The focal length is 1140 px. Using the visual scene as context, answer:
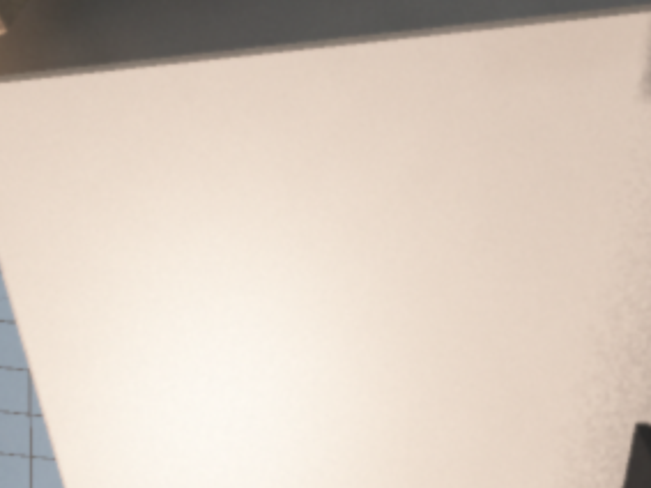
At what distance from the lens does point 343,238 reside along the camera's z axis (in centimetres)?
17.0

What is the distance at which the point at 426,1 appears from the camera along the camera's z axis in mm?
165

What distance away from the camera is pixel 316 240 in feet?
0.557

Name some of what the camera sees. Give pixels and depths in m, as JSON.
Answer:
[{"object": "box", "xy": [392, 277], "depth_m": 0.173}]

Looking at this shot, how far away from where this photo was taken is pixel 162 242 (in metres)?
0.170

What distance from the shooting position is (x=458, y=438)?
188mm

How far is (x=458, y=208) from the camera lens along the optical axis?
0.548ft
